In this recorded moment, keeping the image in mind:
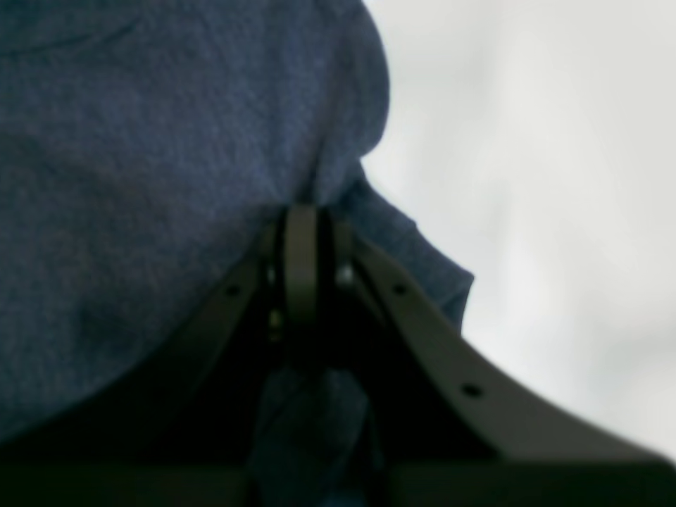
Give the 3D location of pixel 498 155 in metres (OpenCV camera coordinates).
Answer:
(0.059, -0.036, 0.145)

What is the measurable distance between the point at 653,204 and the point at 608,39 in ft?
0.210

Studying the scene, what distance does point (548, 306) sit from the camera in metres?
0.146

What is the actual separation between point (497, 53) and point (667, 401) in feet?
0.473

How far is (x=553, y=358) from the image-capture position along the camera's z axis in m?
0.146

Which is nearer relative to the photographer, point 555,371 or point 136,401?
point 136,401

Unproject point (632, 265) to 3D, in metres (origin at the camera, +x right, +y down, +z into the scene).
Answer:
(0.108, 0.004, 0.148)

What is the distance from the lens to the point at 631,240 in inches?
5.81

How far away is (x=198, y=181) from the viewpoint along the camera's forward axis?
0.390 ft

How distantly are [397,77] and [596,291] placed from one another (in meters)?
0.108

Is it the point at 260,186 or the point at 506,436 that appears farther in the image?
the point at 260,186

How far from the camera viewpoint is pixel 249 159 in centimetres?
12.0

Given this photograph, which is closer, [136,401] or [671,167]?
[136,401]

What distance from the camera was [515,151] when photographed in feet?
0.477

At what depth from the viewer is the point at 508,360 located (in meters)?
0.145

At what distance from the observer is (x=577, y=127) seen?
146mm

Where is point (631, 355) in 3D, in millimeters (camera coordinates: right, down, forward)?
(108, 38, 148)

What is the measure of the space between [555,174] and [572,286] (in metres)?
0.042

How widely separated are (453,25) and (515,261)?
0.298ft

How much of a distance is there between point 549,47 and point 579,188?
0.176 feet

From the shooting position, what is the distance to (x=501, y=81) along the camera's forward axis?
0.146 meters
